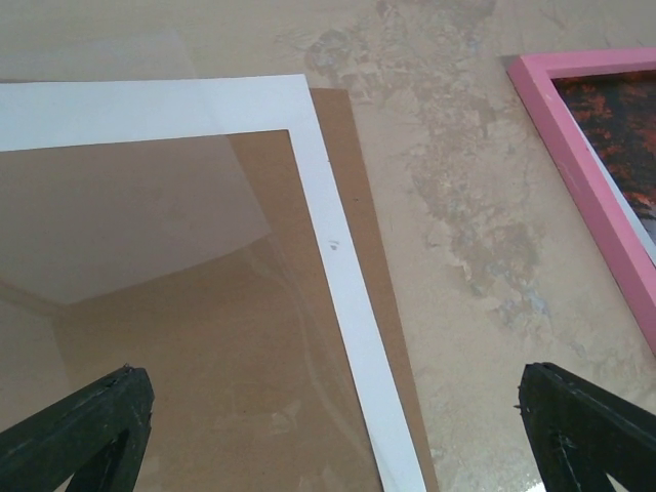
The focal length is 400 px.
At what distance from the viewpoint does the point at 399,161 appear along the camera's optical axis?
12.65 inches

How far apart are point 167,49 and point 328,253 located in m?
0.202

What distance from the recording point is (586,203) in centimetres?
34.4

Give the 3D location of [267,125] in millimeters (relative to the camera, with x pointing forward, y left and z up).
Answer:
(300, 47, 91)

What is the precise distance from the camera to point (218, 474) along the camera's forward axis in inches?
8.44

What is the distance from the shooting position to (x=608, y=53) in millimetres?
423

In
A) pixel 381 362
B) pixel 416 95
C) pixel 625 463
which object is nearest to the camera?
pixel 625 463

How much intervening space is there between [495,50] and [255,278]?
13.28 inches

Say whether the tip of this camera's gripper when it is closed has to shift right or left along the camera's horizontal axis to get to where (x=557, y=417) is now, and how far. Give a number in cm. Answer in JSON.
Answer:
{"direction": "right", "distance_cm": 4.4}

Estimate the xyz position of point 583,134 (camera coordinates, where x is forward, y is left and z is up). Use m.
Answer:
(0.386, -0.247, 0.110)

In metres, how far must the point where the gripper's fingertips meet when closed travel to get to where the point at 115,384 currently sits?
0.048

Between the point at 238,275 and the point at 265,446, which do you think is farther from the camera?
the point at 238,275

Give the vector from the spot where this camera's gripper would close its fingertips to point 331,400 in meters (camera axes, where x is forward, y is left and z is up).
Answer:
(0.148, 0.000, -0.059)

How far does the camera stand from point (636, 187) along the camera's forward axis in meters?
0.378

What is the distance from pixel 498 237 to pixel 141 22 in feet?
1.075

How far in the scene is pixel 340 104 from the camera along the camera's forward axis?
0.327 m

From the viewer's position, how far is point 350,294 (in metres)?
0.269

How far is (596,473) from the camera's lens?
0.077 meters

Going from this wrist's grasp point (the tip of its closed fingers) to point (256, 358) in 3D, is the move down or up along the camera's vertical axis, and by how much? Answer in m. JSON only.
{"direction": "down", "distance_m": 0.033}

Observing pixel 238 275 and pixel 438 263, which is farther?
pixel 438 263

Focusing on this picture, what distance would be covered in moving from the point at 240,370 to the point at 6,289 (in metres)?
0.138

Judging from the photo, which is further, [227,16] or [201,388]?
[227,16]

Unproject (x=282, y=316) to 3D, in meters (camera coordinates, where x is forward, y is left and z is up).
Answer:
(0.253, 0.030, -0.043)

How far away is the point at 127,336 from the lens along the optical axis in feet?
0.745

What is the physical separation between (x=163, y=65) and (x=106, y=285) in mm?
173

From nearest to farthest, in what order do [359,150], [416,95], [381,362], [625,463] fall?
[625,463]
[381,362]
[359,150]
[416,95]

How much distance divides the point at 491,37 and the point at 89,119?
378 mm
